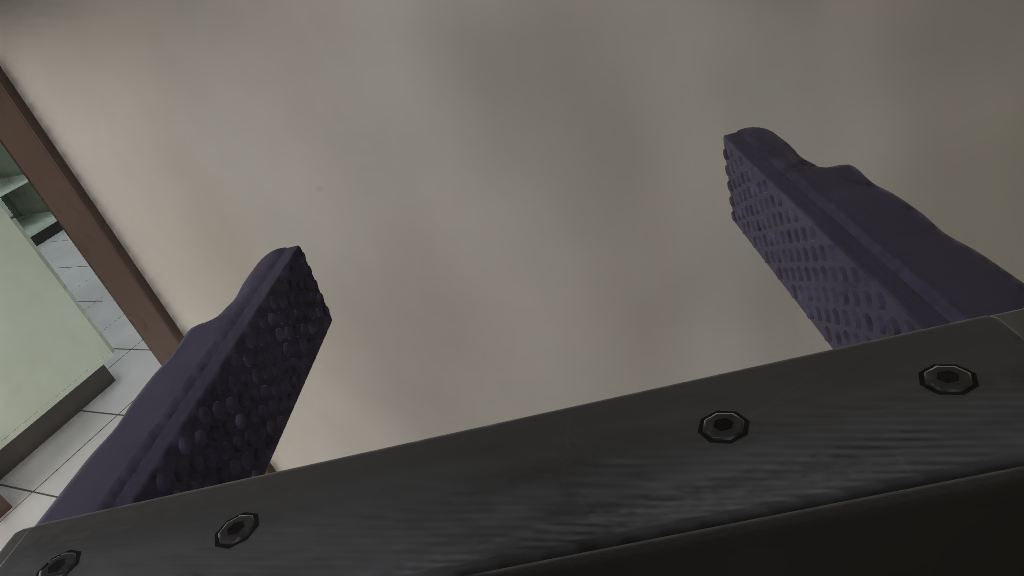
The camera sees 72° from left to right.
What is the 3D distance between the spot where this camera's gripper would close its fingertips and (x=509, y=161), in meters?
0.32

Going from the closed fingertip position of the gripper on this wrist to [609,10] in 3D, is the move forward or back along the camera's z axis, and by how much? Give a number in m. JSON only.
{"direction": "forward", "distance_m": 0.224}

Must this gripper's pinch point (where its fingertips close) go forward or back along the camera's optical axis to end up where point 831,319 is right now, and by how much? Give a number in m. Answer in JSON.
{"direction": "back", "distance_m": 0.062}

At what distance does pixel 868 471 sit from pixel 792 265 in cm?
8.9

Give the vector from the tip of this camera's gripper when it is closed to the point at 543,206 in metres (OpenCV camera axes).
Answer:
(0.022, -0.044, 0.324)

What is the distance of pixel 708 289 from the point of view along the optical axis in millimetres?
497

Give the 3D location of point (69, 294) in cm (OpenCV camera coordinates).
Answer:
(-157.8, 2.3, 251.8)

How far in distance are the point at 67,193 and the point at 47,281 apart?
6.824 feet

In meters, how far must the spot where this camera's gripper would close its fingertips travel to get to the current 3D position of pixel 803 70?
0.28

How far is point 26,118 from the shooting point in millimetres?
672

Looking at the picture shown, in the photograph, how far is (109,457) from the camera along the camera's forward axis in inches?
4.48

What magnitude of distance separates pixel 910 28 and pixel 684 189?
15.1 cm

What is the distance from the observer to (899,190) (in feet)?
1.33

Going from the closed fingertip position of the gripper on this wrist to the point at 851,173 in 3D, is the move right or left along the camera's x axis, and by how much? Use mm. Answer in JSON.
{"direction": "right", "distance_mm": 63}

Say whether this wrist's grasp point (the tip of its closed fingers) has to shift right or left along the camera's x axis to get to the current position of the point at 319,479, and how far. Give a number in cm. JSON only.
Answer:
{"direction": "left", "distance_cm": 2.2}

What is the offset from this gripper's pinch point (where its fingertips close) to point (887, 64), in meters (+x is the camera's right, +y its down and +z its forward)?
(0.195, -0.102, 0.184)

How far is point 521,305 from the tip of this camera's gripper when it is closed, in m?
0.39

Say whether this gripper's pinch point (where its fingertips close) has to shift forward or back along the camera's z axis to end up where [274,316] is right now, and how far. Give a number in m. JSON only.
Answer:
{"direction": "back", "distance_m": 0.025}

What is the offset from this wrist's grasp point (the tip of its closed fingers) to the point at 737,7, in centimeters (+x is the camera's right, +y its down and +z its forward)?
(12.1, -13.7, 19.6)

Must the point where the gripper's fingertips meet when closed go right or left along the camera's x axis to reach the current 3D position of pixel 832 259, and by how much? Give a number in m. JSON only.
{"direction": "right", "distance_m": 0.052}
